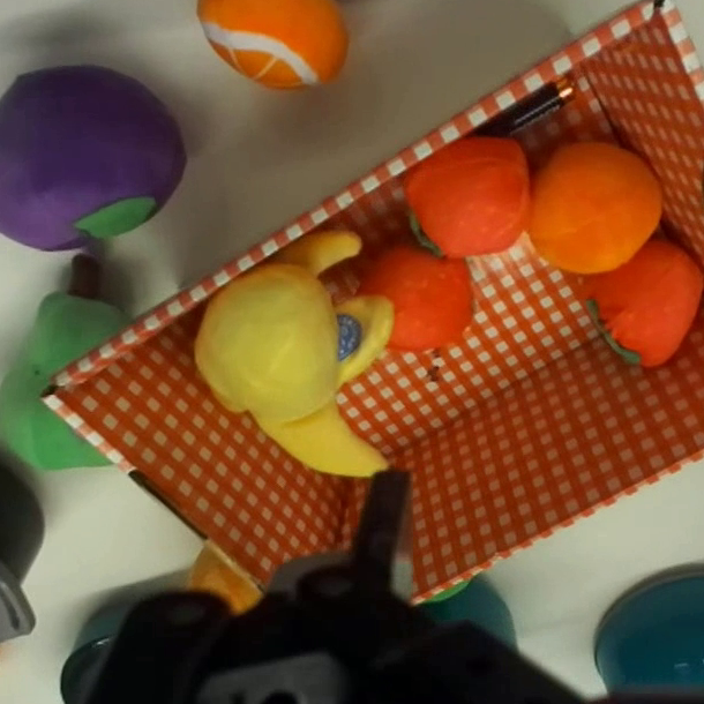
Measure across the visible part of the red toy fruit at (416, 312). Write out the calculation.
Real size ≈ 4.6 cm
Edge pixels: (413, 245), (418, 351)
Size in pixels = √((418 - 413)² + (351 - 245)²) = 106 px
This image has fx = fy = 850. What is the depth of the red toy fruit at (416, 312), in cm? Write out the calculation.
Distance = focal length · real size / size in pixels = 850 · 4.6 / 106 = 36.9 cm
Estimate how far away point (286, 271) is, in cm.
30.4
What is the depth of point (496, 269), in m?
0.409
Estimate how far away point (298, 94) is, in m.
0.366
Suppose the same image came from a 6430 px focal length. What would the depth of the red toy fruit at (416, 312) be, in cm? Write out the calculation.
Distance = focal length · real size / size in pixels = 6430 · 4.6 / 106 = 279.0 cm
